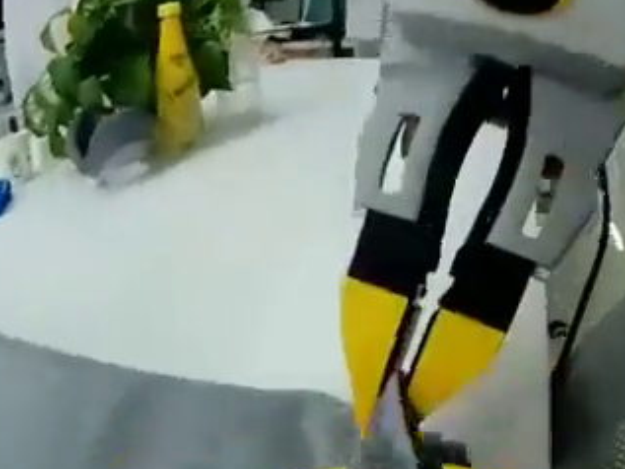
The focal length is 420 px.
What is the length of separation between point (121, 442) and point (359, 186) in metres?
0.152

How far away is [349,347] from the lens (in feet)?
0.401

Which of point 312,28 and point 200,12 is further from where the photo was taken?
point 312,28

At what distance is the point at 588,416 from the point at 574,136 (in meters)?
0.127

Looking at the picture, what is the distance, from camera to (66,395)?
18.8cm

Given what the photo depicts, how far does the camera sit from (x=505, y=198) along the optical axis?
0.359ft

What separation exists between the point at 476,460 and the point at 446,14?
15.9 centimetres

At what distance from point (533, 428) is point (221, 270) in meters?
0.217

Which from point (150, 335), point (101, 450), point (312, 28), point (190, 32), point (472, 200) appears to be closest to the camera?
point (101, 450)

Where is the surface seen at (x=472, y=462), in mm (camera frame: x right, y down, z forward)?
(61, 91, 140)

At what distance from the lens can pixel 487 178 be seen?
0.396 m

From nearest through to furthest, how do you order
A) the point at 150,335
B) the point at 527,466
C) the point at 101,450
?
the point at 527,466, the point at 101,450, the point at 150,335

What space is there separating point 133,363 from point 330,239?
0.165 m

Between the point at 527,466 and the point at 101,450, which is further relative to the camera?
the point at 101,450

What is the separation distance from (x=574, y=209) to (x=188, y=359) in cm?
19.5

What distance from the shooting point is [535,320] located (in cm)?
20.8

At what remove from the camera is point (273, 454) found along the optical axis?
0.487 ft

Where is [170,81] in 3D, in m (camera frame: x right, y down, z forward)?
(-0.197, -0.203, 0.512)

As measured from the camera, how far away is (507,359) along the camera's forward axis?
0.185m

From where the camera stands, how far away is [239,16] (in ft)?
2.087

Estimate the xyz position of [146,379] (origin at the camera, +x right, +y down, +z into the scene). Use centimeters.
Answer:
(-8.7, 6.9, 19.1)

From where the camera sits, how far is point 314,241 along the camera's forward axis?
309 millimetres

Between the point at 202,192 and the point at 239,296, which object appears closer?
the point at 239,296
